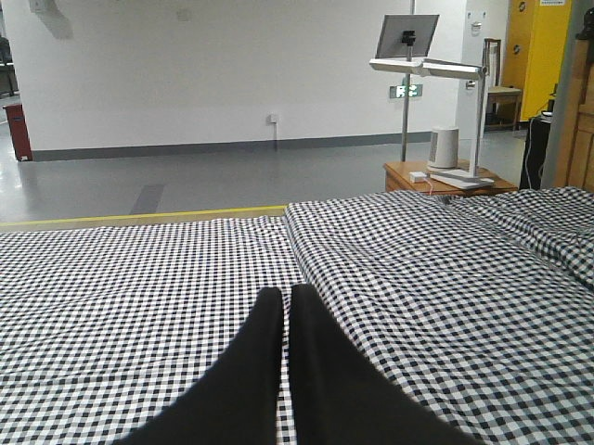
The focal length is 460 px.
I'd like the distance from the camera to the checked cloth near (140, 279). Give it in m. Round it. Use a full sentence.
From the viewpoint of this photo, the checked cloth near (140, 279) is 1.13 m away.

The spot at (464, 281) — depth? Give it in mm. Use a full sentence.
The spot at (464, 281) appears at a camera distance of 911 mm.

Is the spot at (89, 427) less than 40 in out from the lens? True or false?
True.

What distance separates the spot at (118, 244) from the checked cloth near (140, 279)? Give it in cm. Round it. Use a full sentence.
The actual distance between the spot at (118, 244) and the checked cloth near (140, 279) is close to 26 cm.

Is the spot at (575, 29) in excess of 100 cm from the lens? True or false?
True.

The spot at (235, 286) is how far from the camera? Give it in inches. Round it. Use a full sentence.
The spot at (235, 286) is at a depth of 43 in.

